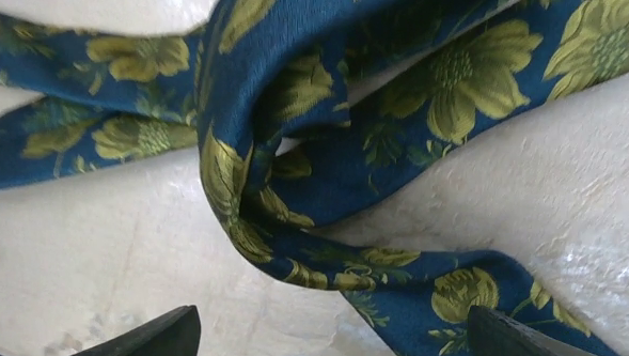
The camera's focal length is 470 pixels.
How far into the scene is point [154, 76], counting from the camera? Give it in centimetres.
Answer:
17.4 cm
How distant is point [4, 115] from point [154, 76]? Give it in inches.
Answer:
3.5 in
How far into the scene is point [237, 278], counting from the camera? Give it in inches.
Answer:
7.9 in
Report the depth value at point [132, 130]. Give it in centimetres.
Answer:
17.7 cm
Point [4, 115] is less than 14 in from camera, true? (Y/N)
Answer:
Y
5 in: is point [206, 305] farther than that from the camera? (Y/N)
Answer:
Y
